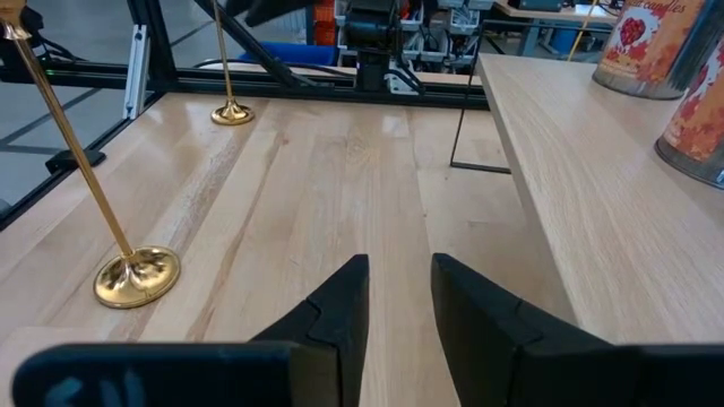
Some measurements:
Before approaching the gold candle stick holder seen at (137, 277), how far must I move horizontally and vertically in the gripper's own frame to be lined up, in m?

left by 0.200 m, then down by 0.107 m

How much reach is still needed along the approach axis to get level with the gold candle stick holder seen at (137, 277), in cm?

16.8 cm

